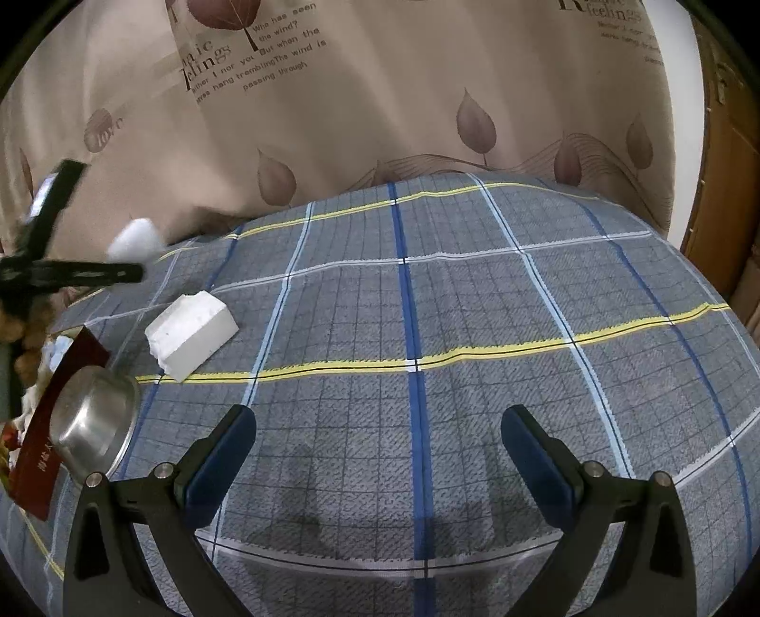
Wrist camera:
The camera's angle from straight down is 49 deg.
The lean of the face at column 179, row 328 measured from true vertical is 88 deg.
